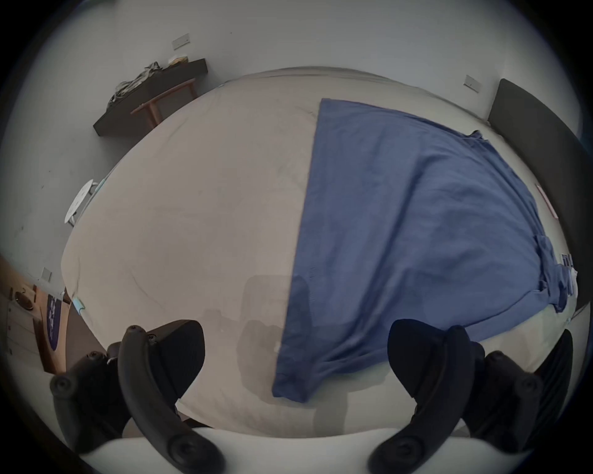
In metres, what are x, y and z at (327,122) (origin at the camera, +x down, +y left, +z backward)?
(-0.219, -0.059, -0.286)

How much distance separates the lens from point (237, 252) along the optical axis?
6.11 inches

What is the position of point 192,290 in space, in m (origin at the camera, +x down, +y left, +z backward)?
(0.048, 0.095, -0.137)

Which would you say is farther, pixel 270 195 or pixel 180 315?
pixel 270 195

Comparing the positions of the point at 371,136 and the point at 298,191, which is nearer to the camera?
the point at 298,191

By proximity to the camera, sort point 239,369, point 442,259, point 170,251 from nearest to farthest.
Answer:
1. point 239,369
2. point 442,259
3. point 170,251

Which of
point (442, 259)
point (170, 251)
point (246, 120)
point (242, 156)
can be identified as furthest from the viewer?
point (246, 120)

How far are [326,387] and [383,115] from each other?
490mm

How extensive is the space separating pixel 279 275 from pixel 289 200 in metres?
0.082

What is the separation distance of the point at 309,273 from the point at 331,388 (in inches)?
3.84

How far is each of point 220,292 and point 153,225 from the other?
14.5 centimetres

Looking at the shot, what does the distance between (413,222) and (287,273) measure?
142 millimetres

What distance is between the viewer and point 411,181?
193 millimetres

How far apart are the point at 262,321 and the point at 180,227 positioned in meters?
0.142

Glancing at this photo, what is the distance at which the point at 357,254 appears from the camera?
0.150 metres

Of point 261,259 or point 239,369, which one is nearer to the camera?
point 239,369

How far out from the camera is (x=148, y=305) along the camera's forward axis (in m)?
0.128

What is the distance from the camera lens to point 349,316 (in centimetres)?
12.4

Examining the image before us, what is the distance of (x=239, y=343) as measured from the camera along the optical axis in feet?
0.380

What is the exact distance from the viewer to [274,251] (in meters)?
0.154

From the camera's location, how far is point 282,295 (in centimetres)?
13.4

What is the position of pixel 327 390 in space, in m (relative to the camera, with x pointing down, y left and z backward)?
(0.119, -0.024, -0.100)

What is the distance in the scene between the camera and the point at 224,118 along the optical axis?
342mm
